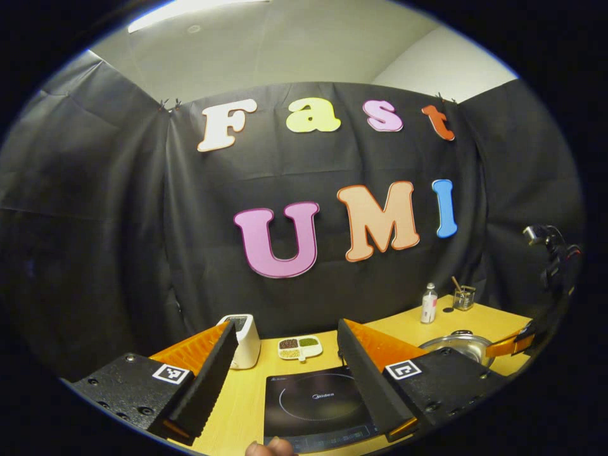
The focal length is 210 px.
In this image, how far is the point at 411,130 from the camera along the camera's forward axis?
0.757 m

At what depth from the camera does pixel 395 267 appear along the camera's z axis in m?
0.764

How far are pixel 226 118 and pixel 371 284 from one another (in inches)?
40.39

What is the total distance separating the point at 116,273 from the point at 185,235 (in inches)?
13.61

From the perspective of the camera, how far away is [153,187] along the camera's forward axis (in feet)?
2.166

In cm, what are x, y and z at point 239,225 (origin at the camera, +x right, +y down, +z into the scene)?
(-24.1, -1.0, 73.4)

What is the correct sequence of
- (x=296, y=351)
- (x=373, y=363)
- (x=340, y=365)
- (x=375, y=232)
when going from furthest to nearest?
1. (x=375, y=232)
2. (x=296, y=351)
3. (x=340, y=365)
4. (x=373, y=363)

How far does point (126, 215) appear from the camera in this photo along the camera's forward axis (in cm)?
49.5

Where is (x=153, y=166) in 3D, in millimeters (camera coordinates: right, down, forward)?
(-638, -307, 659)

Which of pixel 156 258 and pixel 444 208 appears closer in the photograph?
pixel 156 258

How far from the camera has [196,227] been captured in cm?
72.3

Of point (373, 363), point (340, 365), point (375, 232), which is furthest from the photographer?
point (375, 232)

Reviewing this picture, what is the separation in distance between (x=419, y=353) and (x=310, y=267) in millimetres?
666

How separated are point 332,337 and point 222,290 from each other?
0.487m

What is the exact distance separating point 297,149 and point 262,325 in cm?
81.4

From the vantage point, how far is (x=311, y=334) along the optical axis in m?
0.740

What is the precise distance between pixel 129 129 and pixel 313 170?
2.544 feet

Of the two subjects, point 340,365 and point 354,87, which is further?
point 354,87

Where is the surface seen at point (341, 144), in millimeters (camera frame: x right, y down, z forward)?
(156, -382, 745)

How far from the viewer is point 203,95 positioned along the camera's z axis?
2.544 feet

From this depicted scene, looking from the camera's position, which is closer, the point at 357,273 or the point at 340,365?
the point at 340,365

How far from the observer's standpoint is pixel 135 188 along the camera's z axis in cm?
55.0

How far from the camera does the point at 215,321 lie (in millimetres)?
715
